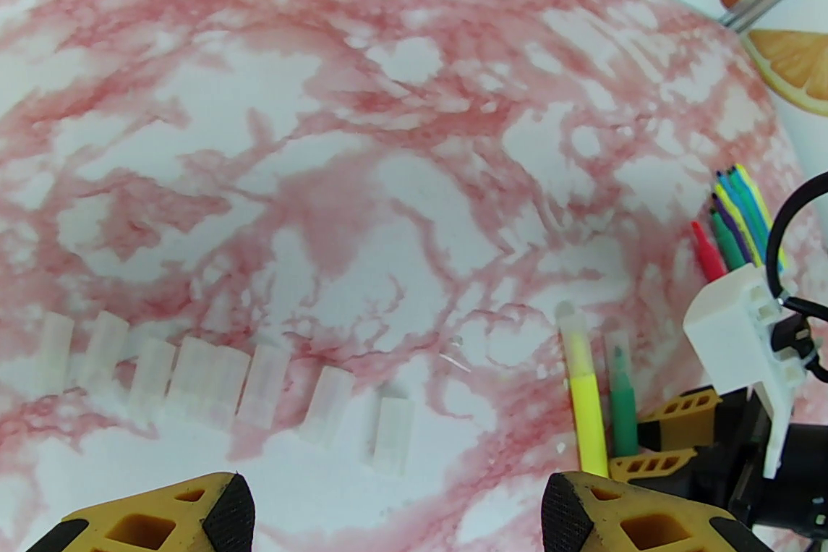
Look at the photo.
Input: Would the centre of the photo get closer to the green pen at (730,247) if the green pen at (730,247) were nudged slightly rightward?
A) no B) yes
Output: A
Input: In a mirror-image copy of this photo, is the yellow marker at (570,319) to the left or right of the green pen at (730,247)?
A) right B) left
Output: A
